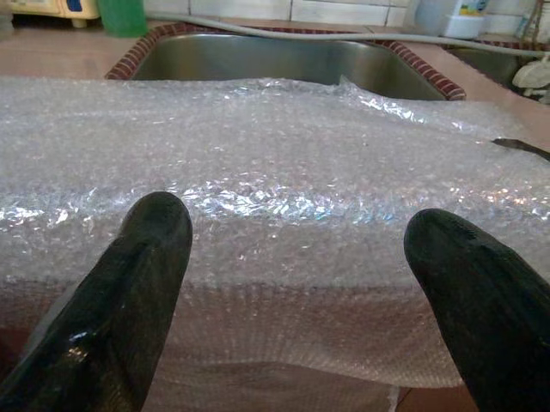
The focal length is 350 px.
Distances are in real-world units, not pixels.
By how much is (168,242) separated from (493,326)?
0.070 metres

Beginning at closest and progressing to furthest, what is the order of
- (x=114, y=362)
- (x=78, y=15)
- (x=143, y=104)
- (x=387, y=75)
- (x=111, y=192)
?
(x=114, y=362), (x=111, y=192), (x=143, y=104), (x=78, y=15), (x=387, y=75)

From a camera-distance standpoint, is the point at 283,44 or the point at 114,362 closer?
the point at 114,362

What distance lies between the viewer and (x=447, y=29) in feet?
2.089

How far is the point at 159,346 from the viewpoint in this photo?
0.078 metres

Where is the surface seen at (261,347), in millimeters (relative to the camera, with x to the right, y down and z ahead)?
(-14, 135, 328)

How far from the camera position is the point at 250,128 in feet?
0.849

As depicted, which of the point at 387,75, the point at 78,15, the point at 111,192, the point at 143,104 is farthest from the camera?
the point at 387,75

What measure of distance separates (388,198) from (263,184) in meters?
0.079

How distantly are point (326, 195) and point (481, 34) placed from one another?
28.00 inches

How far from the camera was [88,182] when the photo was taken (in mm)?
208

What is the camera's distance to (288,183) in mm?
215

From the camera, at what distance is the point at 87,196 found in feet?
0.665

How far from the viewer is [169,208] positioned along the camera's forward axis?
0.304ft

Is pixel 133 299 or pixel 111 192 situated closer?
pixel 133 299

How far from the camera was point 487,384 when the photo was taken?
68 mm

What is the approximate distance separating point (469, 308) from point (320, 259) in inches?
5.97

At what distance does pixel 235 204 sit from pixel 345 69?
0.530 m

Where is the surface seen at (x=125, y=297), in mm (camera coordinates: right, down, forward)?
(-27, 16, 61)

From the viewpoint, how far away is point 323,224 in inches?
8.40

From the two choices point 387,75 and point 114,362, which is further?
point 387,75

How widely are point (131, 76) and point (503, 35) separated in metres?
0.728

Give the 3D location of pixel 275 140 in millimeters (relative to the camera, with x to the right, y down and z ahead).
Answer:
(-1, -46, 248)
